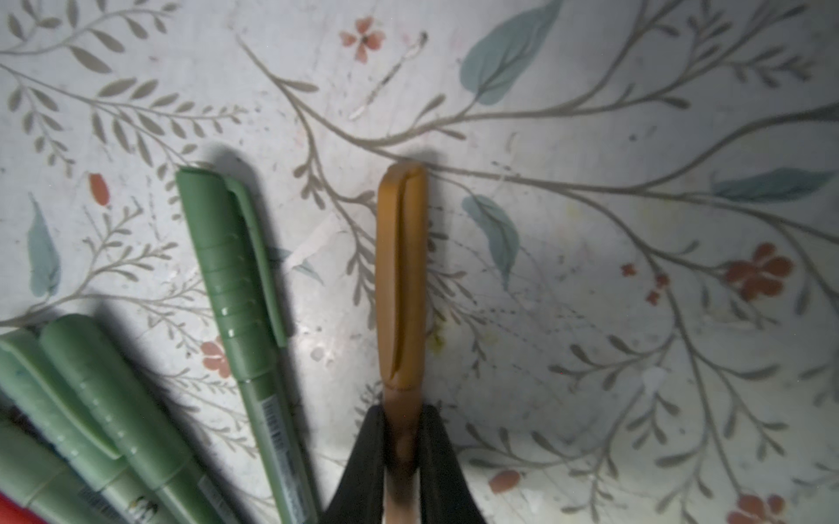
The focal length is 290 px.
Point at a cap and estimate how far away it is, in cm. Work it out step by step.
Pixel: (401, 273)
Edge pixels: (375, 275), (425, 276)
Span in pixels = √((425 - 375)² + (276 - 275)²) = 50 px
Real span ≈ 1.3 cm
Distance = focal length × real span / span in pixels = 290 × 1.3 / 50 = 7.5 cm
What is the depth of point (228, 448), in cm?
10.5
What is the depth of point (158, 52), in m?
0.085
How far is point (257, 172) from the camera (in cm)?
8.8
